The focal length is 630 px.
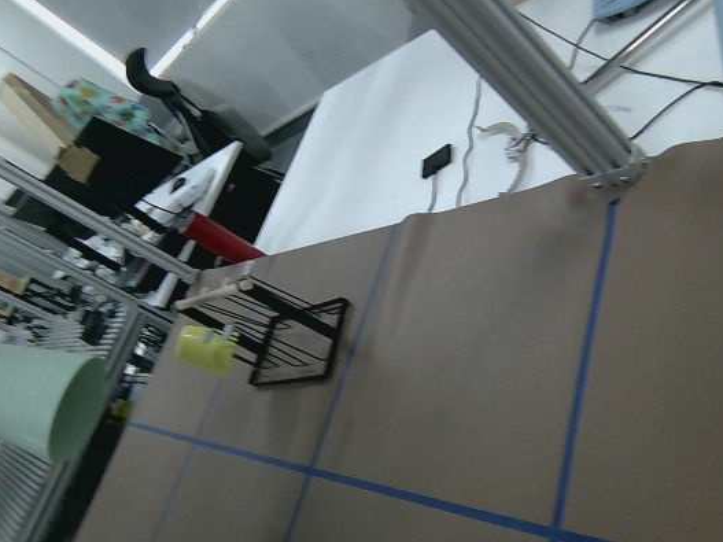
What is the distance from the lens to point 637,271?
57.8cm

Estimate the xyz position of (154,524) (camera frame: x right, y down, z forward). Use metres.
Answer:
(-0.312, 0.384, 0.966)

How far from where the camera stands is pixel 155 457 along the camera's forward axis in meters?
1.07

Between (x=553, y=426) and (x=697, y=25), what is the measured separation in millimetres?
563

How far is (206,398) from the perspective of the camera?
1.04 meters

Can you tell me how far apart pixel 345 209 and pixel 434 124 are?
0.779 feet

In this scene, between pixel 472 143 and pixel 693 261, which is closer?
pixel 693 261

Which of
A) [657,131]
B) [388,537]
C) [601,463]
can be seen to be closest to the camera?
[601,463]

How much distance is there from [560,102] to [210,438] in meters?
0.70

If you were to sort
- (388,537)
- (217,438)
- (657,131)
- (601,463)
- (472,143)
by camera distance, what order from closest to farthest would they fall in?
1. (601,463)
2. (388,537)
3. (657,131)
4. (217,438)
5. (472,143)

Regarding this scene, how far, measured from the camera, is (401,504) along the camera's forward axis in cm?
64.0

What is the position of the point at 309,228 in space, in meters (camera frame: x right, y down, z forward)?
(-0.107, -0.088, 1.314)

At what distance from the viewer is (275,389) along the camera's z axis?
91.6 cm

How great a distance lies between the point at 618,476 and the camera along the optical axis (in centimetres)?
49.6

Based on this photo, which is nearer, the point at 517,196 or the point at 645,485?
the point at 645,485

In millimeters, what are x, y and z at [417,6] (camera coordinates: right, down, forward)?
(48, -227, 542)

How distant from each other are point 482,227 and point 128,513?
0.74m

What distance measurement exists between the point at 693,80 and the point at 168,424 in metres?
0.95

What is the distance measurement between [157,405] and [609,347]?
2.838ft

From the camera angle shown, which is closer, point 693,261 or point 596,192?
point 693,261

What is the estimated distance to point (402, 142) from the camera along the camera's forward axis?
3.987ft

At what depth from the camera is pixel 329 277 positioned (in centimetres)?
95.7

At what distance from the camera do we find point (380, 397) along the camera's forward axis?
0.74 meters
